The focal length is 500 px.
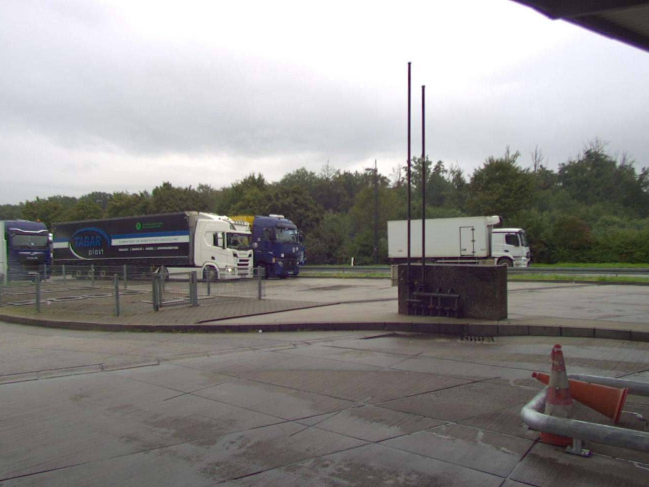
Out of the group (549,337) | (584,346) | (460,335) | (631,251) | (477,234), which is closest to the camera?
(584,346)

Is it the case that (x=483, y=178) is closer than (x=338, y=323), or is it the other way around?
(x=338, y=323)

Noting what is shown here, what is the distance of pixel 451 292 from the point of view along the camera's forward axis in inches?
399

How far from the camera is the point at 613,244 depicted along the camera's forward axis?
134 feet

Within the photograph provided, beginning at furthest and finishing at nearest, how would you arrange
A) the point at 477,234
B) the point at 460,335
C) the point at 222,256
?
the point at 477,234 > the point at 222,256 > the point at 460,335

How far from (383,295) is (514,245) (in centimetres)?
2017

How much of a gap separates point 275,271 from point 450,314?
2089 centimetres

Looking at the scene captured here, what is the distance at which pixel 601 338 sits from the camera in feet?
27.2

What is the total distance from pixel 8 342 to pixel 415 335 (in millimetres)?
7427

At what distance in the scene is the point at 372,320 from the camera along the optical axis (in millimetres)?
9858

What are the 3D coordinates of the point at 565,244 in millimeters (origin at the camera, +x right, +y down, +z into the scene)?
(19846, 94, 42176)

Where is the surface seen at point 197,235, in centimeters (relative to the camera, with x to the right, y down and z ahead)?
(-738, -49, 2862)

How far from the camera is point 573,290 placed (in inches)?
773

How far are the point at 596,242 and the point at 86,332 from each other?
4197 cm

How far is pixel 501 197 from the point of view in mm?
42968

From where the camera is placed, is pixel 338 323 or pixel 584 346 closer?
pixel 584 346

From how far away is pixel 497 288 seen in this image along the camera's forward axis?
9.66m

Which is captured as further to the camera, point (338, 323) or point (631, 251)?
point (631, 251)

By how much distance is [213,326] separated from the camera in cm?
941

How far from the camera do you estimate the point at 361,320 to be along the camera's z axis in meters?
10.0

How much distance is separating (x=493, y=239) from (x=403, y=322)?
1186 inches

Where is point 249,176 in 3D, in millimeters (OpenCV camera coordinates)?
(-8628, -7434, 56553)

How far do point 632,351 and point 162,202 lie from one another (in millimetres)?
58221
